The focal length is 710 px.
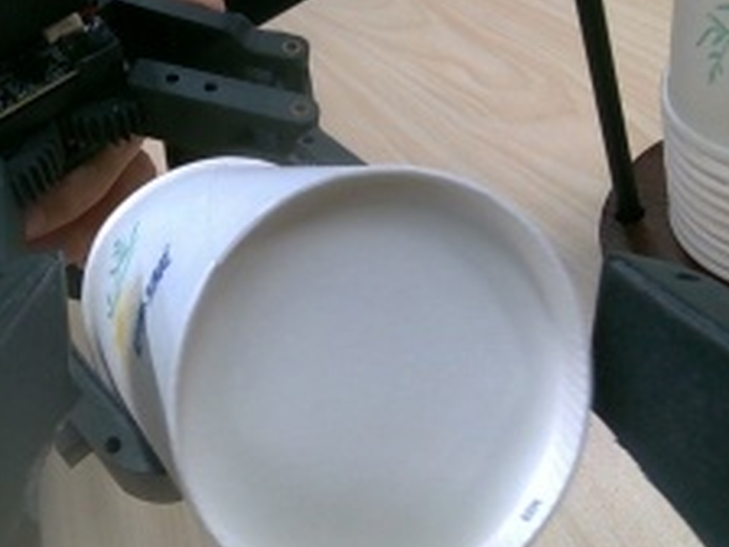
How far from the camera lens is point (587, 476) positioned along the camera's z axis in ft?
0.65

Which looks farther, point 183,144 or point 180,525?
point 180,525

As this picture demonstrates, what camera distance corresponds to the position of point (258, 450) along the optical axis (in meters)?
0.08

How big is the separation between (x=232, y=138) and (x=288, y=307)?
10.3 cm

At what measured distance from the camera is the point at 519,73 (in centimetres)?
33.0

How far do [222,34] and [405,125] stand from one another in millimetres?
160

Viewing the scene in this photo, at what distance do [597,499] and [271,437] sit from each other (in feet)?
0.44

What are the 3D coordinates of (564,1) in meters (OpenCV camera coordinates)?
(0.097, -0.134, 0.358)

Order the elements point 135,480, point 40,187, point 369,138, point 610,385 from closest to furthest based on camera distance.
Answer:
point 610,385
point 135,480
point 40,187
point 369,138

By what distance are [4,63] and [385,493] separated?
0.454ft

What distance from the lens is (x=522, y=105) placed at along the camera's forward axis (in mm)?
312

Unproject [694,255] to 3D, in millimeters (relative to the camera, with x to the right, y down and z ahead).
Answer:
(92, -5, 215)

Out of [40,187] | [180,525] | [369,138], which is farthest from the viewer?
[369,138]

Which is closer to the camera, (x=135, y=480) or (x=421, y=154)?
(x=135, y=480)

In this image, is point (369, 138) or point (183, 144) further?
point (369, 138)

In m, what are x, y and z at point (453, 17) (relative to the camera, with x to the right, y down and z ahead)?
(0.047, -0.137, 0.383)

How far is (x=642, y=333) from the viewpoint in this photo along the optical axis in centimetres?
9.0

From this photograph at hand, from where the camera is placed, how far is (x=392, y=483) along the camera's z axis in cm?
9.0

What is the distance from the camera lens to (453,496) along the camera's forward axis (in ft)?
0.30

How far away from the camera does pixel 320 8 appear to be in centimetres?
45.2

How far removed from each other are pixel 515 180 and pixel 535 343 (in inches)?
7.78

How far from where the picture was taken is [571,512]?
19.1 centimetres

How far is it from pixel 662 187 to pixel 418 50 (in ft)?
0.57
